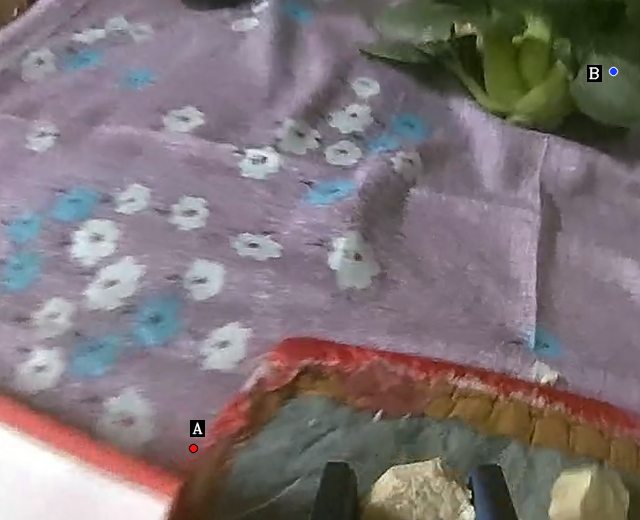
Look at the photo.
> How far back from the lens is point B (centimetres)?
25.4
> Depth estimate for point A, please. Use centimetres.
18.3
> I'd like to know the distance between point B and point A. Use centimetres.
25.9
